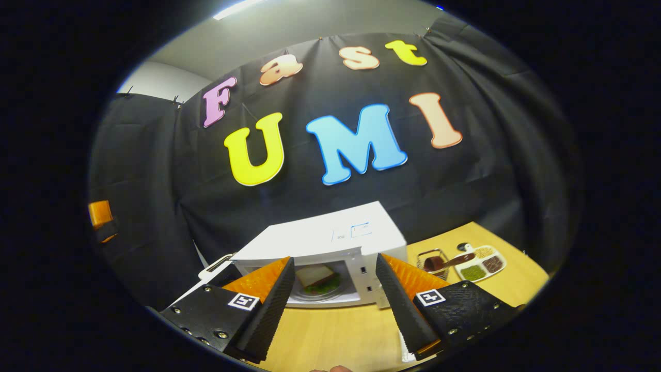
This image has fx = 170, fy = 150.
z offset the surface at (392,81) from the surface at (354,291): 0.192 m
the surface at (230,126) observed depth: 0.619 m
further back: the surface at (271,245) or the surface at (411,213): the surface at (411,213)
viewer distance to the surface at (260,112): 0.604 m
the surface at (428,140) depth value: 0.554 m
